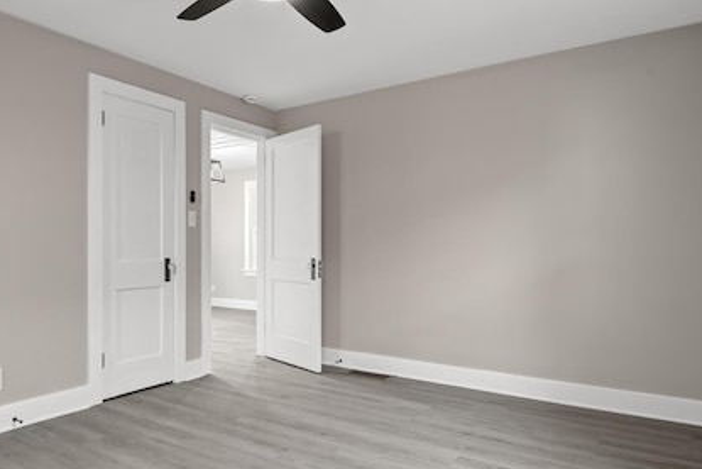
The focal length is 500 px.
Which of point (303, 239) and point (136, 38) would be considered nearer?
point (136, 38)

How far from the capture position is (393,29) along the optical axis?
344cm

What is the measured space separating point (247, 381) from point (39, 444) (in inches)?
68.7

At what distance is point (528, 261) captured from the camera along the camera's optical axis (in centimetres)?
403

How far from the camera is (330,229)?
4930mm

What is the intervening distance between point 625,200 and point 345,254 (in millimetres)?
2241

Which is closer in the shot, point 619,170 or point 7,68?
point 7,68

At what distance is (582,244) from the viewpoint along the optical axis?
387 cm

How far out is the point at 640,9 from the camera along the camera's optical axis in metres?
3.34

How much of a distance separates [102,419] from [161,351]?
839 millimetres

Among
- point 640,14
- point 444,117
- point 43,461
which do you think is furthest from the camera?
point 444,117

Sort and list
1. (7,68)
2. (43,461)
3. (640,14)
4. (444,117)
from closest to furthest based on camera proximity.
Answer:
(43,461) → (7,68) → (640,14) → (444,117)

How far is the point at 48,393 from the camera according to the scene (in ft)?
9.94

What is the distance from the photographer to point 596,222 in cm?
383

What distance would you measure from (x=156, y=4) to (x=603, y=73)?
9.99 feet

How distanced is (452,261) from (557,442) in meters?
1.62

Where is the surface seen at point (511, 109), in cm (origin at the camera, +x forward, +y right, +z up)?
(413, 120, 96)

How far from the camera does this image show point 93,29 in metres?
3.17

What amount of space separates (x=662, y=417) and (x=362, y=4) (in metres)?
3.28

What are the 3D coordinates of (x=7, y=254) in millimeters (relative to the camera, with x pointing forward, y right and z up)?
(2831, -2115, -124)

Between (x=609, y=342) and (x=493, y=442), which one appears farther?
(x=609, y=342)

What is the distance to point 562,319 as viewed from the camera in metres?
3.91

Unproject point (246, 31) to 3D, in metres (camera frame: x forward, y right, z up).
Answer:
(3.30, -0.71, 1.34)
